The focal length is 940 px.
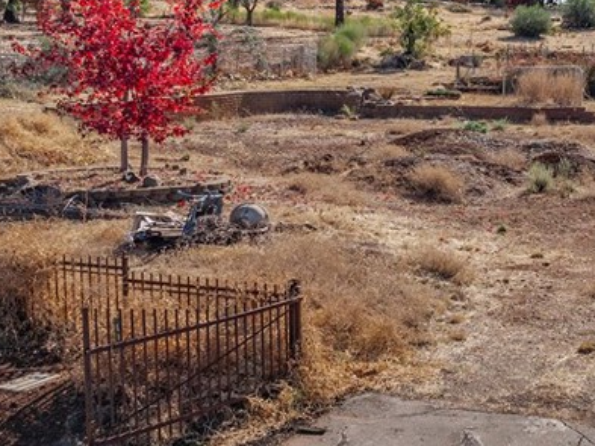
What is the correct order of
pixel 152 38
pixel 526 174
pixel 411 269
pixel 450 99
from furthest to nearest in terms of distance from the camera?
pixel 450 99
pixel 526 174
pixel 152 38
pixel 411 269

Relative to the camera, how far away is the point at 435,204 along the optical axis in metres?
16.3

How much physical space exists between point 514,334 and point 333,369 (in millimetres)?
2187

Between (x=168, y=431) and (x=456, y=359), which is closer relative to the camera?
(x=168, y=431)

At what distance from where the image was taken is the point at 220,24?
131ft

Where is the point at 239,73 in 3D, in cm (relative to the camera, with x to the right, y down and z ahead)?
(-182, -491, 3074)

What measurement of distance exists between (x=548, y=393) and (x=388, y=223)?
6768 millimetres

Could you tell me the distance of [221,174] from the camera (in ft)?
59.6

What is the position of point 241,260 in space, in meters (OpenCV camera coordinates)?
(-0.64, 0.44, 11.36)

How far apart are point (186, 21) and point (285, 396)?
27.9 feet

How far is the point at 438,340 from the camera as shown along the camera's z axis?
9.59 meters

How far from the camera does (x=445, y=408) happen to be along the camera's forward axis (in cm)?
803

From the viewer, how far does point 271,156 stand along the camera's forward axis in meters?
20.2

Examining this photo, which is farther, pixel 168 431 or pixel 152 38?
pixel 152 38

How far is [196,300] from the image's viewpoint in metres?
8.82

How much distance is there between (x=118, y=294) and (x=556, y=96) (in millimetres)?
19293

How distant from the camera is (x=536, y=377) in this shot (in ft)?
28.2

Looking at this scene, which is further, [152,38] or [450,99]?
[450,99]

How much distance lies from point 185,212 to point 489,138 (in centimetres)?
835

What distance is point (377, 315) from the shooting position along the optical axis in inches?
380

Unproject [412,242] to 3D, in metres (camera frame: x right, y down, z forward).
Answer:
(1.67, 0.28, 13.42)

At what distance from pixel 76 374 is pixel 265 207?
697cm

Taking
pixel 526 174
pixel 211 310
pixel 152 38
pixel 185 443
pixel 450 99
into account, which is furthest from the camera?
pixel 450 99
